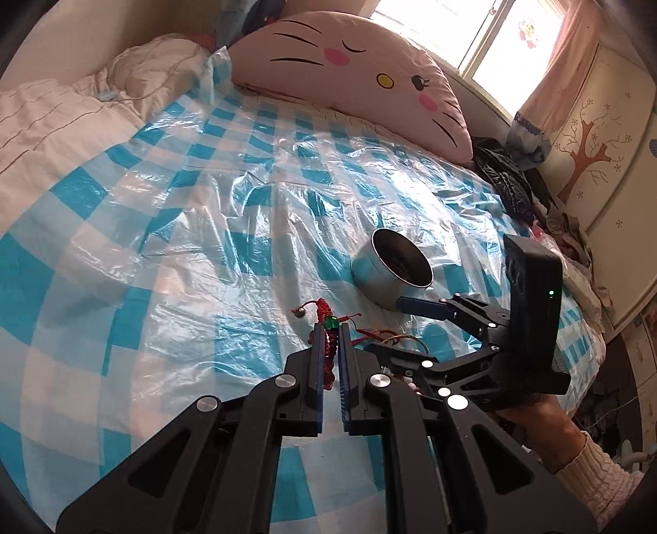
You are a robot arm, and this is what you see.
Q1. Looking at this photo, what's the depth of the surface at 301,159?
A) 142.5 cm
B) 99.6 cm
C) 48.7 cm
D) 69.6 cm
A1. C

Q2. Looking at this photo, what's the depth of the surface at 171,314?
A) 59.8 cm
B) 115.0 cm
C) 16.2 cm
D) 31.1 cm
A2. C

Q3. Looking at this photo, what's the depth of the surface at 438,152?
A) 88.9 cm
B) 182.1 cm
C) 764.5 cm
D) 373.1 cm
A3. A

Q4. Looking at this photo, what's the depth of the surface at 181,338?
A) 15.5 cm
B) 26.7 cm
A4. A

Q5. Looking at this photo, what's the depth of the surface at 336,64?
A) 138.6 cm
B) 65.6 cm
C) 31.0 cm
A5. B

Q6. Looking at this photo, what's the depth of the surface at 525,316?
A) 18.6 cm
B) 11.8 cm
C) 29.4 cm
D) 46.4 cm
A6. B

